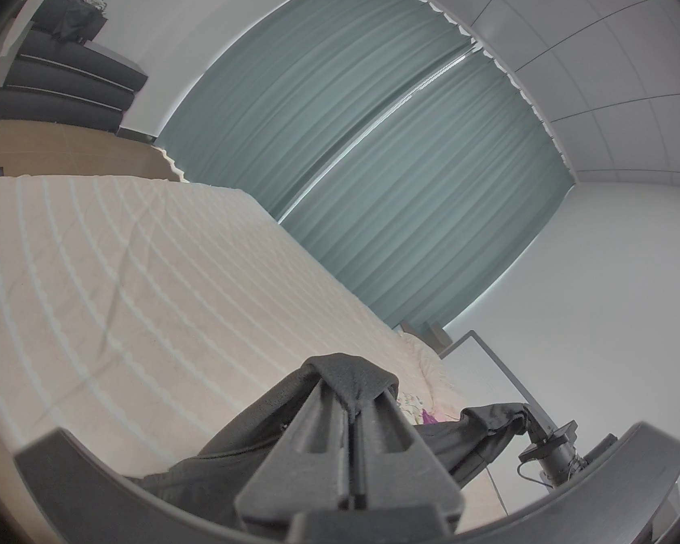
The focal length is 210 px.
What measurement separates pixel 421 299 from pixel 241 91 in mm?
2444

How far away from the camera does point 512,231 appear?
1587mm

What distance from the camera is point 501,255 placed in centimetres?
166.8

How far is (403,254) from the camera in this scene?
1697mm

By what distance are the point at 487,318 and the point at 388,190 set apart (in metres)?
1.366

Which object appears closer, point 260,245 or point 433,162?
point 260,245

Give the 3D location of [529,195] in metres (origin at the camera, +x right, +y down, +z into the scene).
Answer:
(1.789, -0.709, 1.468)

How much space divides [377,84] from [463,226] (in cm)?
138.2

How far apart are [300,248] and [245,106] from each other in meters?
1.345

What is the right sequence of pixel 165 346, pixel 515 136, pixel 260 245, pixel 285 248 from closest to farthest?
pixel 165 346
pixel 260 245
pixel 285 248
pixel 515 136

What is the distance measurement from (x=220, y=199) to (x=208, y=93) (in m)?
1.443

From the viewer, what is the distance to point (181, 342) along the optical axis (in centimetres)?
34.2

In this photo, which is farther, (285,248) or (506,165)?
(506,165)

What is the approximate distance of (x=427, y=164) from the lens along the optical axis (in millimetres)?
1474

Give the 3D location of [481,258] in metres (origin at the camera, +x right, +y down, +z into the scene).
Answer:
(1.298, -0.119, 1.686)

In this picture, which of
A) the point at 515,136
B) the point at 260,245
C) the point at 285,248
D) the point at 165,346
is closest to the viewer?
the point at 165,346

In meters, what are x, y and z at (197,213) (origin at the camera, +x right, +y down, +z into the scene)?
(-0.529, -0.211, 0.676)

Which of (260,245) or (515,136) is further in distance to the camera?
(515,136)

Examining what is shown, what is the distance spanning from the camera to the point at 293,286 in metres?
0.885

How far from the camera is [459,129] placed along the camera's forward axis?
1.366 m

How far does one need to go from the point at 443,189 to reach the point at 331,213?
93.8 centimetres

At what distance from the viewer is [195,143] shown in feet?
4.854

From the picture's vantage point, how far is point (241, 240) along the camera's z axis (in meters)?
0.806
